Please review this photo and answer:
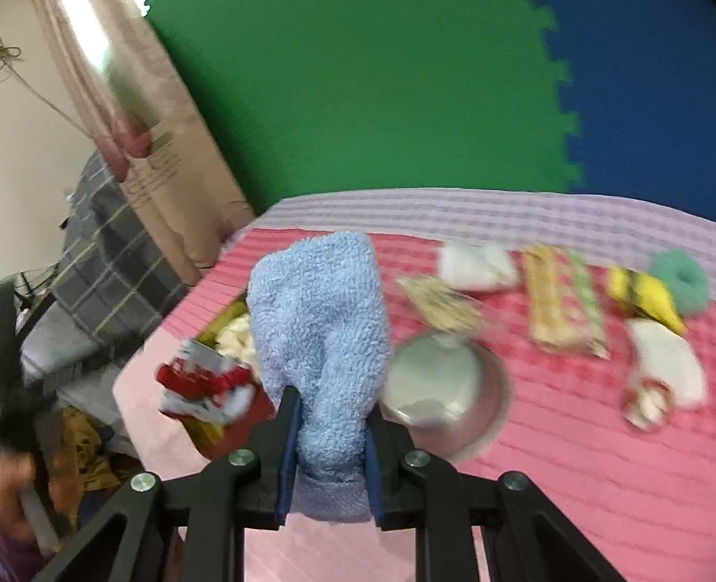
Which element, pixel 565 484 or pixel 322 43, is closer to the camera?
pixel 565 484

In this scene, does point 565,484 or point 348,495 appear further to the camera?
point 565,484

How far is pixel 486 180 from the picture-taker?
468mm

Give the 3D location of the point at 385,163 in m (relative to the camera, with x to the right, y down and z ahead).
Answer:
(0.053, -0.230, 0.556)

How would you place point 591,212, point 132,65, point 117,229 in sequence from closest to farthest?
point 591,212
point 132,65
point 117,229

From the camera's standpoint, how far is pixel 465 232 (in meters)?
0.418

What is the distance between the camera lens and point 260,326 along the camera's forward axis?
0.112 m

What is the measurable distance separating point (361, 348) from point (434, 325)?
18.6 centimetres

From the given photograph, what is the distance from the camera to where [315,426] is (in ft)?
0.310

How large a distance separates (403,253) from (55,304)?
3.286 feet

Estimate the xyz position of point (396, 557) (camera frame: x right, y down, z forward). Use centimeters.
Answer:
(3.4, 19.1, 17.6)

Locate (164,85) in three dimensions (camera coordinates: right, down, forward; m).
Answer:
(-0.427, -0.485, 0.538)

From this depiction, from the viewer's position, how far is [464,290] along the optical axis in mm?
316

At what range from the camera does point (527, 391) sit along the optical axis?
0.238 meters

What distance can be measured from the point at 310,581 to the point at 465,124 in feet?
1.861

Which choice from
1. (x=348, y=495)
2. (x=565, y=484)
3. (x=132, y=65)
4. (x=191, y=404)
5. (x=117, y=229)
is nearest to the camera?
(x=348, y=495)

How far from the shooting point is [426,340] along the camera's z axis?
265 mm

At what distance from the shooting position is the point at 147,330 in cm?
86.6

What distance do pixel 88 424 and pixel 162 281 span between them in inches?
20.90

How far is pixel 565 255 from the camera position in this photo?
0.281 metres

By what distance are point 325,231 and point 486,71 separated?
37.8 cm

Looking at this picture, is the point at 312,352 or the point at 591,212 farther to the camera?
the point at 591,212

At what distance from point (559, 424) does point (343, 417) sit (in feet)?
0.686
